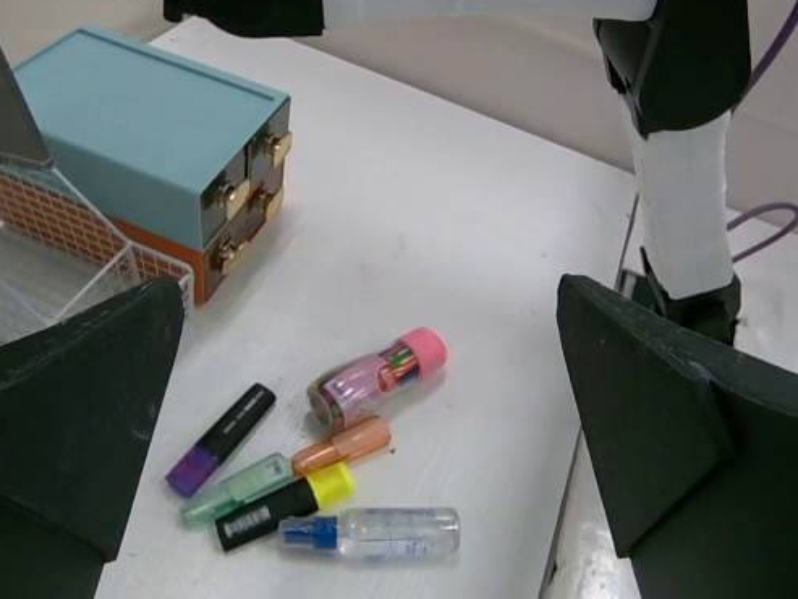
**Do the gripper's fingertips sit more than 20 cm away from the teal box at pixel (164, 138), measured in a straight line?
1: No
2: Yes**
2

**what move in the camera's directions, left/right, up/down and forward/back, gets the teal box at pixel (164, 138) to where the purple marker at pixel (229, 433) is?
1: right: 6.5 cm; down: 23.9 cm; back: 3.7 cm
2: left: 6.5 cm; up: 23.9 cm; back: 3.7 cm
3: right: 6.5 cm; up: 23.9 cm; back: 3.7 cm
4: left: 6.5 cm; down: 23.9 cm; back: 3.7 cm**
1

